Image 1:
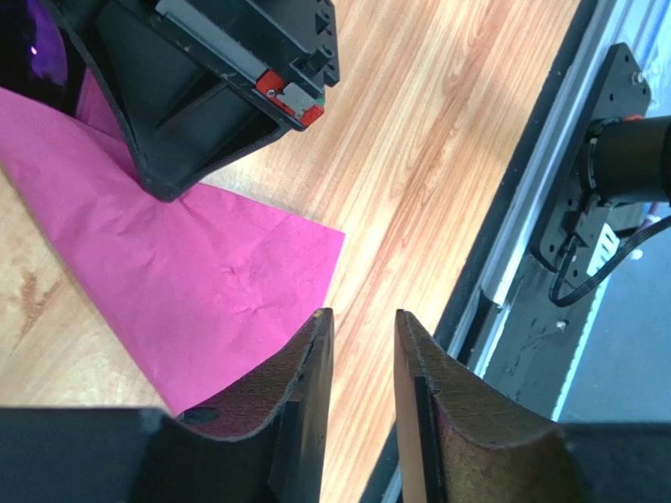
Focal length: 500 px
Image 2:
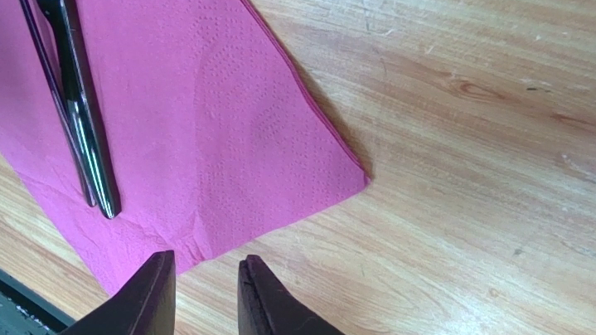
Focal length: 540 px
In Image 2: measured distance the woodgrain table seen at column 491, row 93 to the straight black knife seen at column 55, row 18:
15 cm
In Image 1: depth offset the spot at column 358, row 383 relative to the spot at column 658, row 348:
-21 cm
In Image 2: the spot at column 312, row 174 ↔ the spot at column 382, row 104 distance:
3 cm
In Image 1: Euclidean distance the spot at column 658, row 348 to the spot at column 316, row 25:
51 cm
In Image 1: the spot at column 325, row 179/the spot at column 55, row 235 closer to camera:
the spot at column 55, row 235
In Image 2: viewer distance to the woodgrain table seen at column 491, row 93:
14 cm
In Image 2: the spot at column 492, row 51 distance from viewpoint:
14 cm
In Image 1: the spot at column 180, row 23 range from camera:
12 cm
